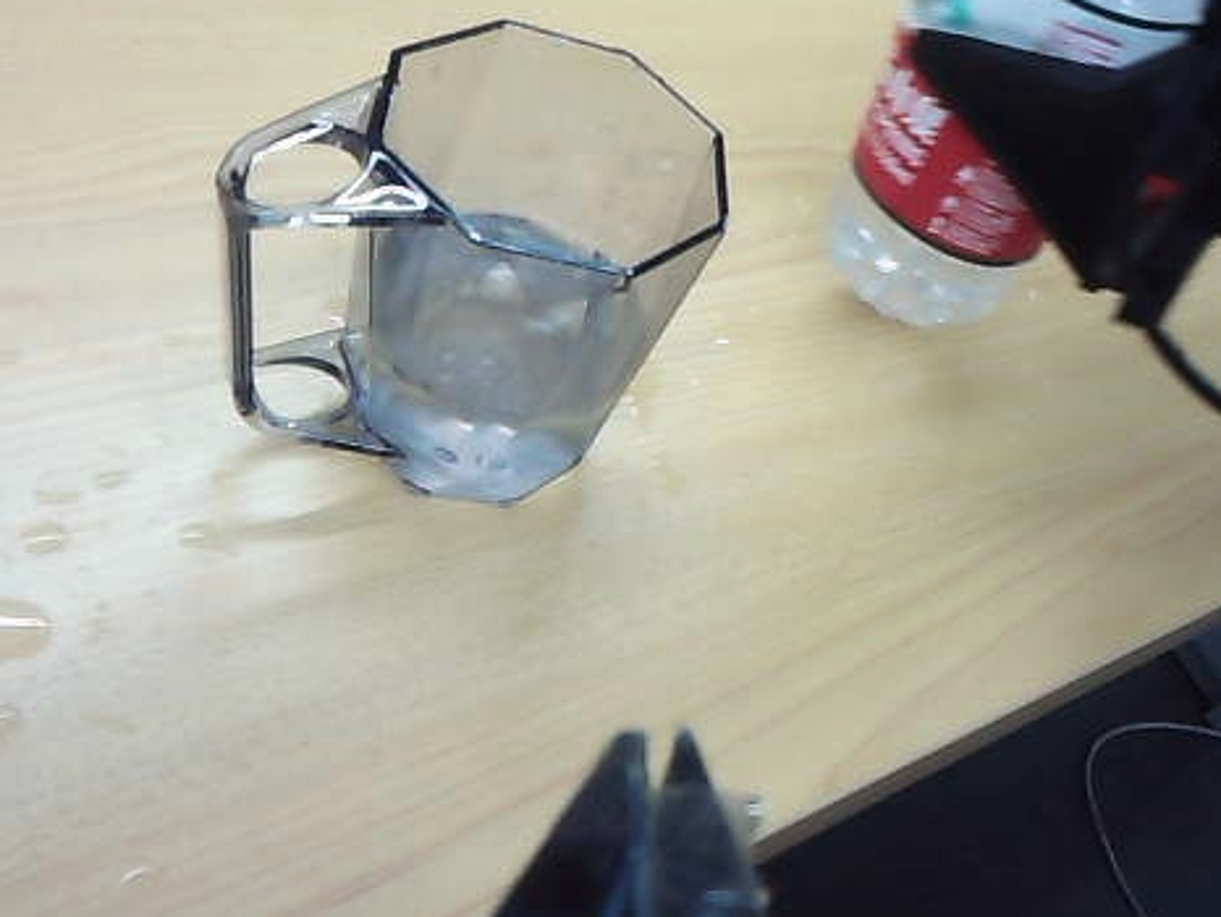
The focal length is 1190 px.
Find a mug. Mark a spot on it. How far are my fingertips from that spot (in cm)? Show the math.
Where the fingertips would meet: pixel (655, 781), depth: about 9.5 cm
Mug: pixel (530, 208), depth: about 31.6 cm
Ahead = object depth - fingertip depth = 31.6 - 9.5 = 22.1 cm
Right of the fingertips: about -5.5 cm
Down from the fingertips: about -6.3 cm
Total distance = sqrt(ahead^2 + right^2 + down^2) = sqrt(22.1^2 + (-5.5)^2 + (-6.3)^2) = 23.6 cm
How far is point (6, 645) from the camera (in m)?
0.256
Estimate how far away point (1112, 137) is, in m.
0.301
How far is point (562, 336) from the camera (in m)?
0.268
